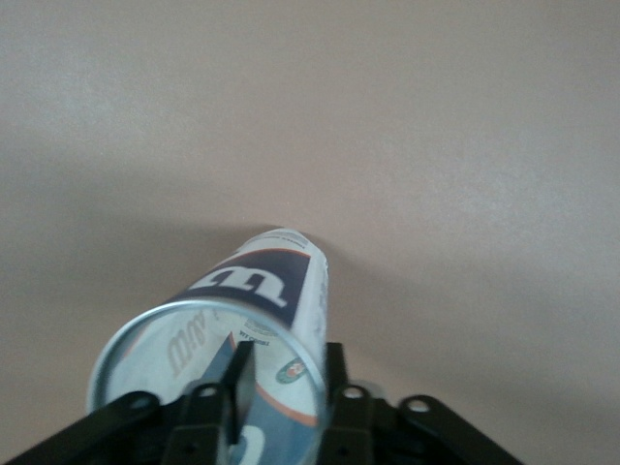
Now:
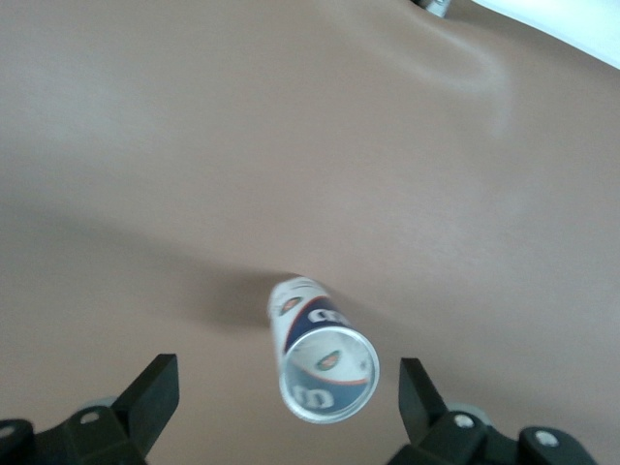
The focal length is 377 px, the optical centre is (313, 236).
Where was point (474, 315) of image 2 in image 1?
[565, 271]
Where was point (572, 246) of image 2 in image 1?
out of view
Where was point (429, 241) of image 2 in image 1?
[484, 158]
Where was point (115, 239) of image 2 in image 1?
[6, 191]
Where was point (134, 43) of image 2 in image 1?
out of view
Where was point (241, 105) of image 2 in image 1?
out of view
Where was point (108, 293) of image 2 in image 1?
[8, 269]
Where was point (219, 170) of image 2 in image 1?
[142, 72]
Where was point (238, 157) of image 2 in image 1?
[169, 49]
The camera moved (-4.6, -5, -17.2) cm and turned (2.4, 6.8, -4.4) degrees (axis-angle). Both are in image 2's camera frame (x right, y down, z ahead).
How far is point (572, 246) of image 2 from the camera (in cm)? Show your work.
In image 1: out of view, so can't triangulate
Estimated depth ≈ 53.6 cm
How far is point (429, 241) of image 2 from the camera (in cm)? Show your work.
In image 1: (484, 158)
Lens distortion: small
With the camera's turn undone = (484, 158) rotated by (-2.4, -6.8, 4.4) degrees = (436, 188)
Parallax in y = 188 − 241 = -53 px
Pixels from centre = 188 − 236 = -48 px
Depth = (focal length × move down − pixels from centre × move ahead) / parallax = (377 × (-5) − (-48) × (-17.2)) / (-53) = (-1885 − 825.6) / (-53) = -2710.6 / (-53) = 51.1 cm
